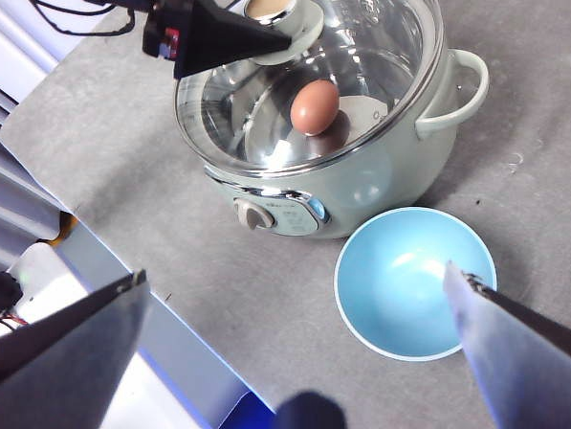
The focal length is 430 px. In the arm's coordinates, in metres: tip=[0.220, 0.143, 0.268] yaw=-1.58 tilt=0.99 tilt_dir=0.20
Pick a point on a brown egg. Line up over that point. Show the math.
Brown egg: at (314, 106)
Spot straight below the gripper: (398, 407)
Gap right in the image ≈ -0.037 m
Gap up in the image ≈ 0.243 m
Image right, in the arm's axes = (cos(yaw), sin(yaw)) = (cos(-1.58), sin(-1.58)) = (-0.009, -1.000)
Image up, in the arm's axes = (-sin(yaw), cos(yaw)) = (1.000, -0.009)
Move = gap right × image right + gap up × image up = -0.037 × (-0.009, -1.000) + 0.243 × (1.000, -0.009) = (0.243, 0.035) m
Goal = tip + move = (0.220, 0.143) + (0.243, 0.035) = (0.463, 0.178) m
Length of the move = √(0.243² + 0.035²) = 0.246 m
Lined up already (within 0.02 m)? 0.246 ≥ 0.02, so no
